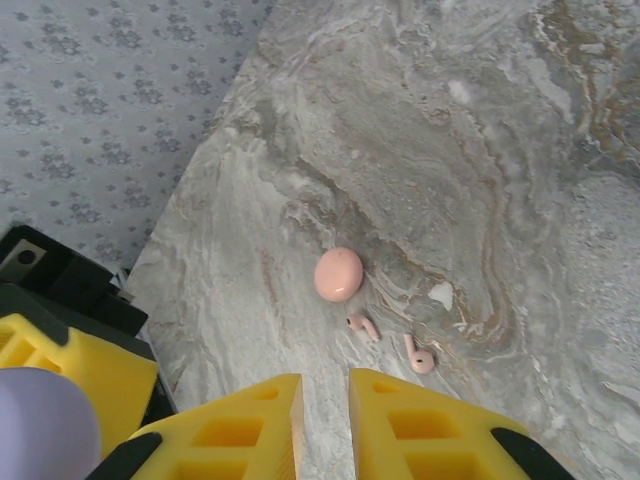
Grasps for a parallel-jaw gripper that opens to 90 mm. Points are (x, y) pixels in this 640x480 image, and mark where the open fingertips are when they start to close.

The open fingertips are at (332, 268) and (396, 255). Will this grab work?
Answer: No

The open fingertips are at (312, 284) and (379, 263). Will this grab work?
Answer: Yes

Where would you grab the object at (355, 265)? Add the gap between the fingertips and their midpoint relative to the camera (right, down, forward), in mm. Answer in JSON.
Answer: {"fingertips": [[330, 313], [357, 240]], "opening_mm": 70, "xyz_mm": [20, 34, 352]}

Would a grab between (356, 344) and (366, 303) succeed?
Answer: Yes

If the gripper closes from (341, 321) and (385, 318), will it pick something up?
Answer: Yes

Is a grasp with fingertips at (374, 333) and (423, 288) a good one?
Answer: No

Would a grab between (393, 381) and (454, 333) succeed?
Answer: Yes

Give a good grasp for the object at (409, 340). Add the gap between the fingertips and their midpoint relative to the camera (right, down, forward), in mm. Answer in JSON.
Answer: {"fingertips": [[404, 366], [440, 346]], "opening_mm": 32, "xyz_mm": [72, 85, 282]}

